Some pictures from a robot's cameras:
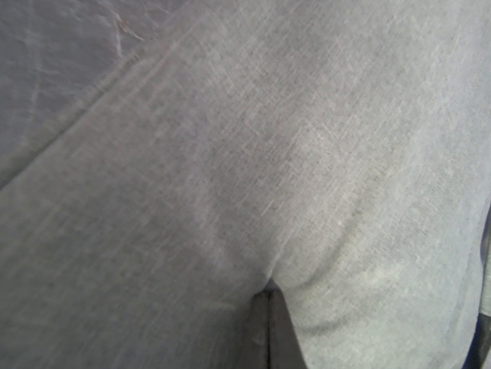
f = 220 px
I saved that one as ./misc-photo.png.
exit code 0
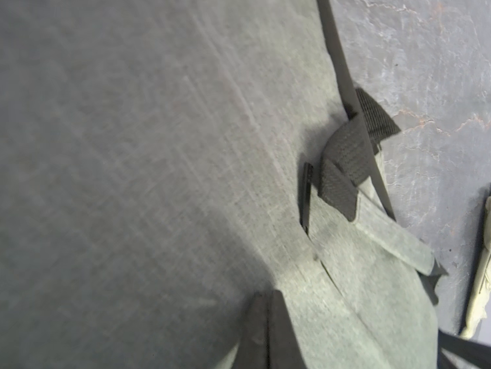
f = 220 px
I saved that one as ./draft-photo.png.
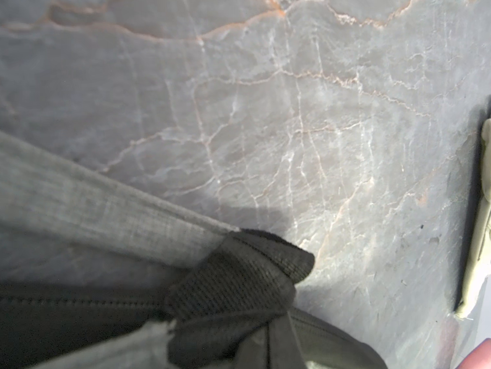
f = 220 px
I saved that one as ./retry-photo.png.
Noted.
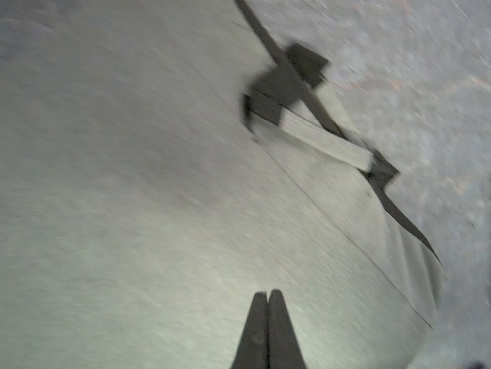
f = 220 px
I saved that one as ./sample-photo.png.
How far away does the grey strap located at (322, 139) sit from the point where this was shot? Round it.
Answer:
21 cm
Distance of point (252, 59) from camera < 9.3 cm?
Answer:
no
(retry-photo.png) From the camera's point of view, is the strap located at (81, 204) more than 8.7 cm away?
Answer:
no
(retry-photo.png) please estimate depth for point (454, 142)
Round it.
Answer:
19 cm
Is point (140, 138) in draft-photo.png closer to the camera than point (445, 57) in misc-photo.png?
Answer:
yes
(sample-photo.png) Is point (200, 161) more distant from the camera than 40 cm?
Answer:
no
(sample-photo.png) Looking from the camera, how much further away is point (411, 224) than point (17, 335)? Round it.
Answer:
13 cm
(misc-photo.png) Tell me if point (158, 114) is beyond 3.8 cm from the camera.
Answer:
yes
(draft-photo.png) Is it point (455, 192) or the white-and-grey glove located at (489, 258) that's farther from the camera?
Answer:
the white-and-grey glove located at (489, 258)
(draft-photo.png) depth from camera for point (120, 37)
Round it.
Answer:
7 cm
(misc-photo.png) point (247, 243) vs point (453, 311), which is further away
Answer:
point (453, 311)
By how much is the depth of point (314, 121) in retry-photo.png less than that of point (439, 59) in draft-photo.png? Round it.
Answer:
11 cm
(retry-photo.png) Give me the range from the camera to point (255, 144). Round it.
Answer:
9 cm
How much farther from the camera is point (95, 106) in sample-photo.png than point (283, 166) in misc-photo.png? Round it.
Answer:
6 cm
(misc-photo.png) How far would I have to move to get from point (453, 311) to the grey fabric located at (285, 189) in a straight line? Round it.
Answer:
17 cm
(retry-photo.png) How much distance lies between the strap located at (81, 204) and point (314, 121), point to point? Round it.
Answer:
9 cm
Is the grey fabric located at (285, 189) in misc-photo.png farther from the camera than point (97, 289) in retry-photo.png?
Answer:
yes
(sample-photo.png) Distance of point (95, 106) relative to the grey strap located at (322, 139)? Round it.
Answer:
19 cm
